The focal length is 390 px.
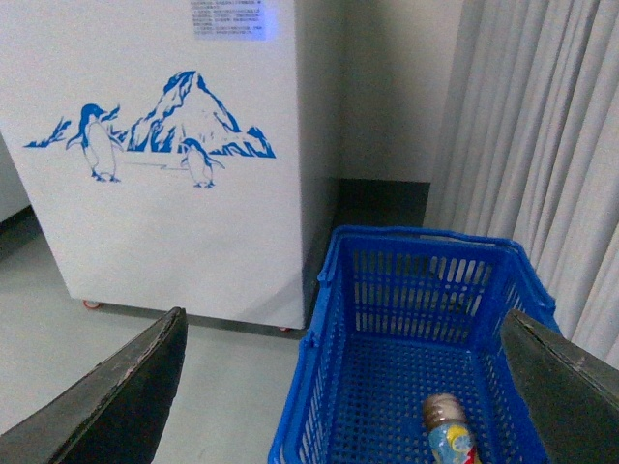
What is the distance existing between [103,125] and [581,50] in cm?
63.7

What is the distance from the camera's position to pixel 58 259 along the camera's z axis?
72.3 centimetres

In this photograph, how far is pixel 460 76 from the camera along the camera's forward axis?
0.915m

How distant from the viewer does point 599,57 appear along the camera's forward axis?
414 mm

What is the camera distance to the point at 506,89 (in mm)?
611

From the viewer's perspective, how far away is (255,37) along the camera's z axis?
1.604ft

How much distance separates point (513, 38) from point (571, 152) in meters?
0.228

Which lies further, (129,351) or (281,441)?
(281,441)

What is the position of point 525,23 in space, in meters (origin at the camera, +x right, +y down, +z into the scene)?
(0.309, -0.306, 0.546)

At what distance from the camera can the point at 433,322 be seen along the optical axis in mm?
725

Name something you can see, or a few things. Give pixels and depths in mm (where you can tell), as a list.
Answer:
- bottle [448,430]: 557 mm
- basket [415,235]

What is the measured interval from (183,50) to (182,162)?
160mm

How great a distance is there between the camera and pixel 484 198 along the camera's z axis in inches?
28.82

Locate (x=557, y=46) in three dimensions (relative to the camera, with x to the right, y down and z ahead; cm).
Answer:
(30.9, -23.7, 47.5)

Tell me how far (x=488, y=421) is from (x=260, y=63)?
644 mm

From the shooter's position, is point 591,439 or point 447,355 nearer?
point 591,439

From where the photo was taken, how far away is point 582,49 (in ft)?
1.432
